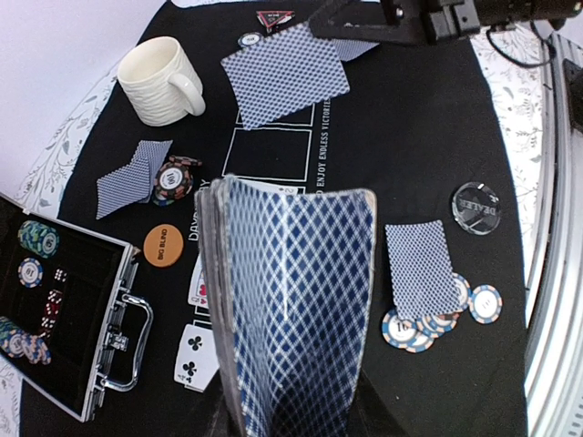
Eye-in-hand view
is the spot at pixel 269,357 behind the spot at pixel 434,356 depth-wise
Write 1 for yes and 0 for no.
0

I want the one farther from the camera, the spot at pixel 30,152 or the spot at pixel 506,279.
The spot at pixel 30,152.

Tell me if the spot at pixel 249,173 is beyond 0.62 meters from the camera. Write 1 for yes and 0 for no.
0

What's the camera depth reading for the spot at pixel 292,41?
0.198 meters.

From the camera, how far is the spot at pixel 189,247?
0.317 meters.

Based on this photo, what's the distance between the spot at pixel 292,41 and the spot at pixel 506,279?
0.306 meters.

